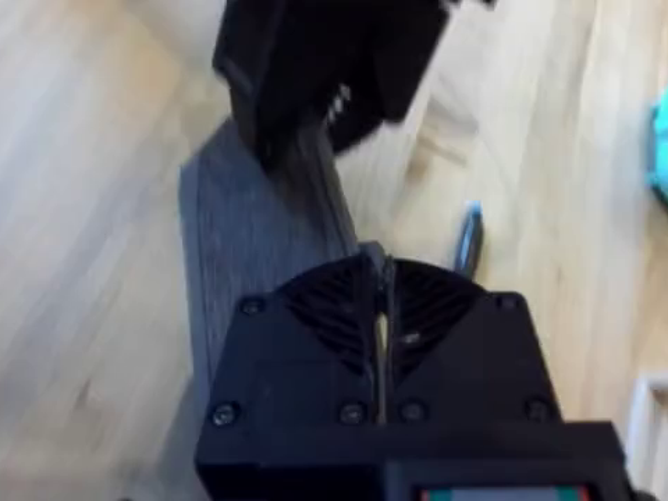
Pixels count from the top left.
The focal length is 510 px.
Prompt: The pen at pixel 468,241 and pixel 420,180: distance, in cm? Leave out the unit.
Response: 5.6

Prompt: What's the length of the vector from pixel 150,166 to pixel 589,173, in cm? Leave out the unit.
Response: 35.4

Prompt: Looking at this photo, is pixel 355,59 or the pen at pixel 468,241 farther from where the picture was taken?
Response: pen at pixel 468,241

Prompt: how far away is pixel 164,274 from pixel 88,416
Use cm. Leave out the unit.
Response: 7.9

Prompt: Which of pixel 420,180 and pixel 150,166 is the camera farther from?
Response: pixel 420,180

